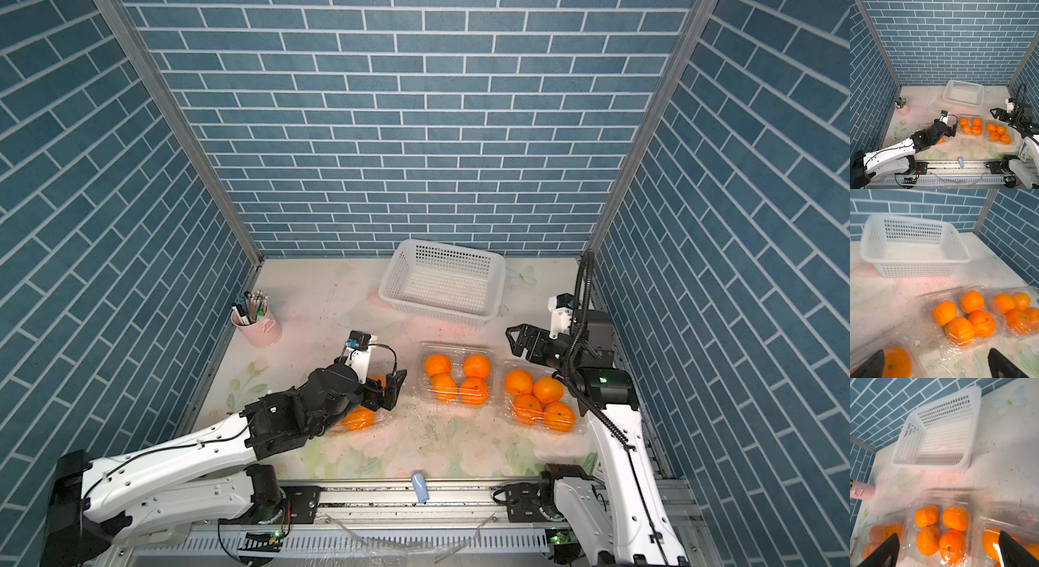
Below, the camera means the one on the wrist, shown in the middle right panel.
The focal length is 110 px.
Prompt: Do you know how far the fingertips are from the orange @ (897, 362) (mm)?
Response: Something like 155 mm.

